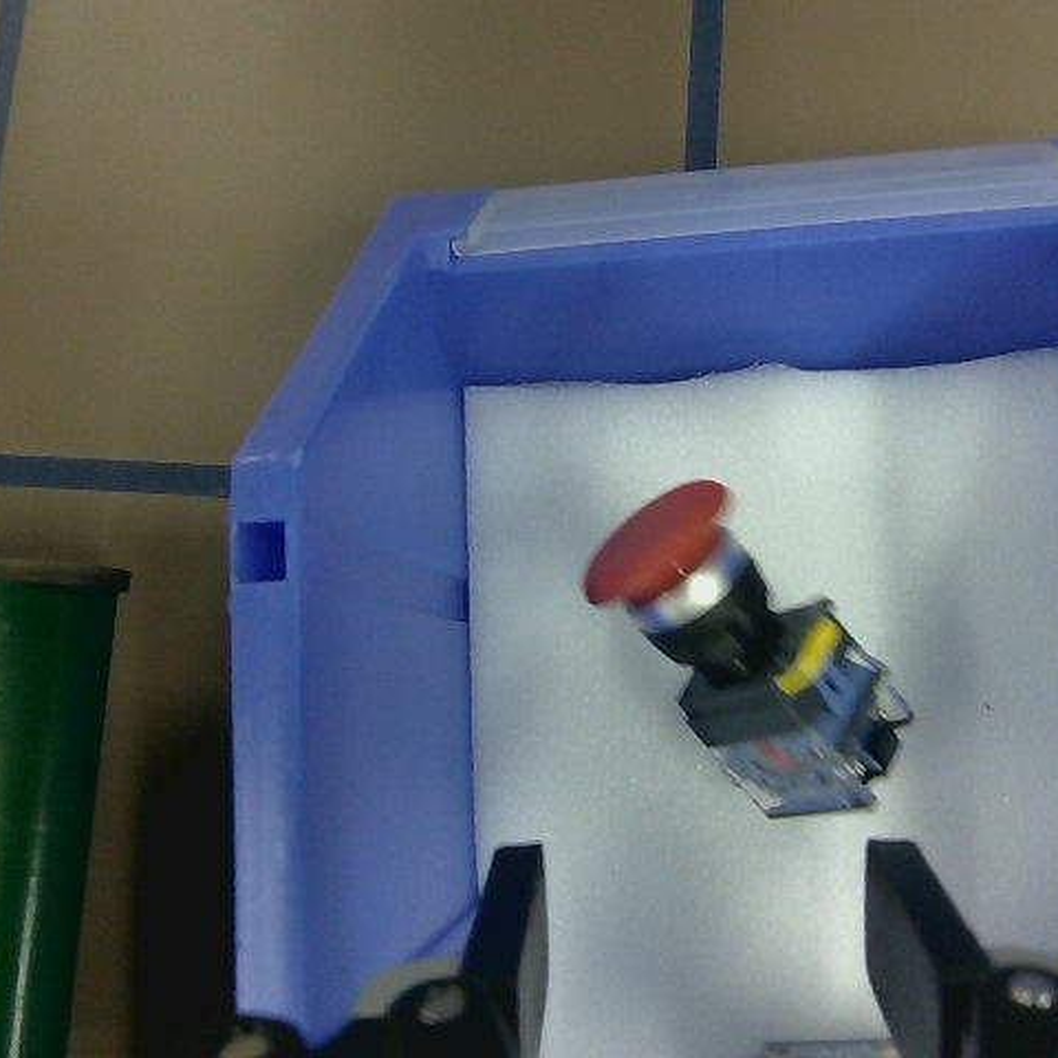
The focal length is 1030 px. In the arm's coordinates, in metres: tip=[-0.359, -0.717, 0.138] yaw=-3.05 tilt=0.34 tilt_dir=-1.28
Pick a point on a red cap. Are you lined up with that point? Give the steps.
Red cap: at (671, 538)
Going straight down, the gripper lands at: (706, 842)
Offset right in the image ≈ -0.005 m
Offset up in the image ≈ 0.069 m
Image right, in the arm's axes = (cos(yaw), sin(yaw)) = (cos(-3.05), sin(-3.05)) = (-0.996, -0.091)
Image up, in the arm's axes = (-sin(yaw), cos(yaw)) = (0.091, -0.996)
Move = offset right × image right + offset up × image up = -0.005 × (-0.996, -0.091) + 0.069 × (0.091, -0.996) = (0.011, -0.068) m
Goal = tip + move = (-0.359, -0.717) + (0.011, -0.068) = (-0.348, -0.785) m
Distance to move = √(0.011² + (-0.068)²) = 0.069 m
Lined up (within 0.02 m)? 0.069 ≥ 0.02, so no
